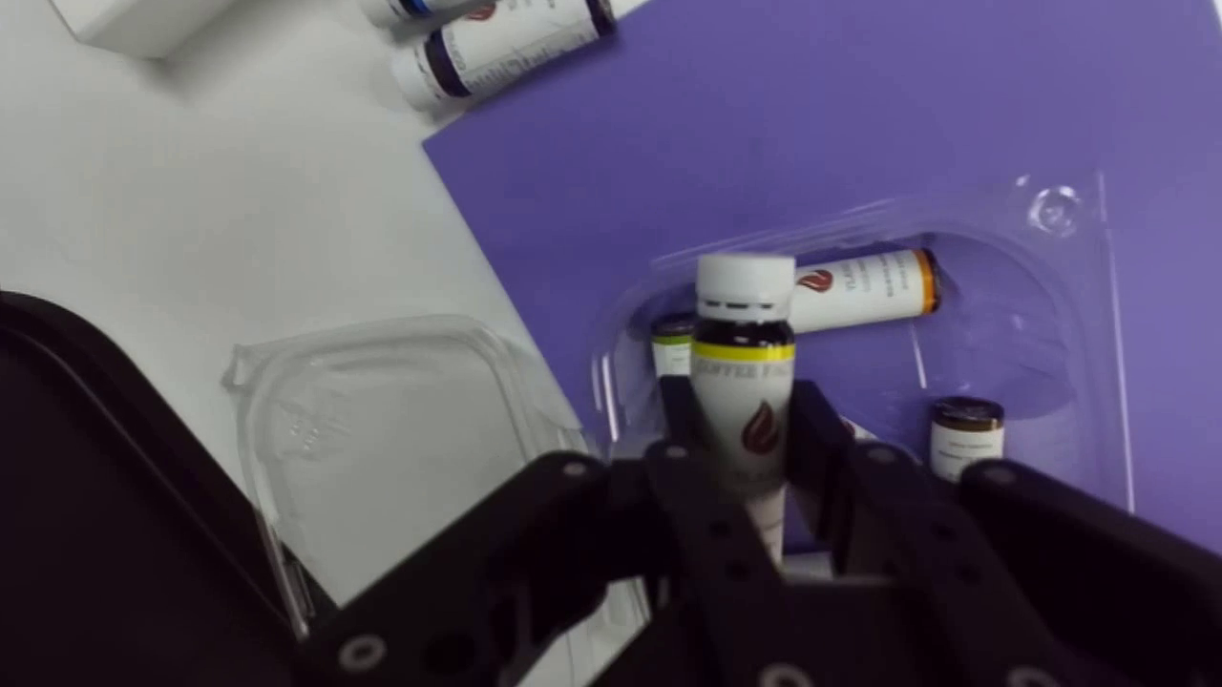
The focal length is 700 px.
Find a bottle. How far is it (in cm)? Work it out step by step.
Position in the image: (880, 287)
Edges: (859, 258), (868, 322)
Span in the image = √((868 - 859)² + (322 - 258)²) = 65 px
Physical span ≈ 2.3 cm
Distance from the camera = focal length · physical span / span in the image = 700 · 2.3 / 65 = 24.8 cm
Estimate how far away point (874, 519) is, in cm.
10.7
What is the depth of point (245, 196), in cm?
28.6
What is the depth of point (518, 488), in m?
0.114
